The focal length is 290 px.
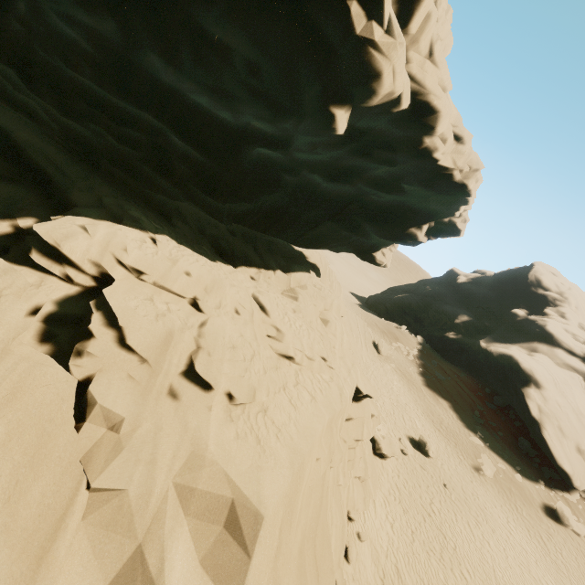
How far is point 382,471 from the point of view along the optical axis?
16.2 m

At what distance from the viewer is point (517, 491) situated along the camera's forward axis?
2205 cm

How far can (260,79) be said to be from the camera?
610 centimetres

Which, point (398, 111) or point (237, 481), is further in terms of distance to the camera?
point (398, 111)

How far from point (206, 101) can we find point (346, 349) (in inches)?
412

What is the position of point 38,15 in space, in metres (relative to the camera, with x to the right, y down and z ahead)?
(-5.72, -6.26, 6.60)

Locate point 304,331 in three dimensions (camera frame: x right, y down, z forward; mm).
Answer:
(474, 1491, 11227)

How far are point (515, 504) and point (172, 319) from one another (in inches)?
1083

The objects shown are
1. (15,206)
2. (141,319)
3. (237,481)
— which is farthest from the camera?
(15,206)

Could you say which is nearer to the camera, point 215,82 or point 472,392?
point 215,82

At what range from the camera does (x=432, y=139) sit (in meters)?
8.41

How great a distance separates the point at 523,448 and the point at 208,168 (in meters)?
33.6

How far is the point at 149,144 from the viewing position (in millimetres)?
9406

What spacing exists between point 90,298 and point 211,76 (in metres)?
5.98

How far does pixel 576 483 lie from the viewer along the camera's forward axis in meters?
23.2

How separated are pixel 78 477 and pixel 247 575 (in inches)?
114

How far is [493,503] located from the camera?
20.0m

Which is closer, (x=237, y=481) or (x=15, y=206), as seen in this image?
(x=237, y=481)

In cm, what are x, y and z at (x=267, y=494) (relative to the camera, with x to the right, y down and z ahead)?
(-44, 353, 510)

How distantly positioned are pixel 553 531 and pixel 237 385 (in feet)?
90.5

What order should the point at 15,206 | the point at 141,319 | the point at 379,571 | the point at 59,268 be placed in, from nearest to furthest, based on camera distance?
the point at 141,319 < the point at 59,268 < the point at 15,206 < the point at 379,571

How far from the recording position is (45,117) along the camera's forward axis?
1045cm

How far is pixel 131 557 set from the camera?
13.7ft
